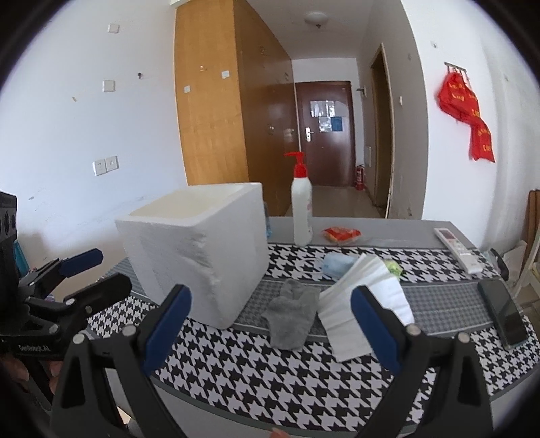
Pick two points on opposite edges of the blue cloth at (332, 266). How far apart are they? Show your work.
Actual size ≈ 4.8 cm
Endpoints: (325, 275), (344, 254)
Size in pixels = √((344 − 325)² + (275 − 254)²) = 28 px
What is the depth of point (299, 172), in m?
0.400
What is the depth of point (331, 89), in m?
2.976
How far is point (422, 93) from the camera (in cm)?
83.2
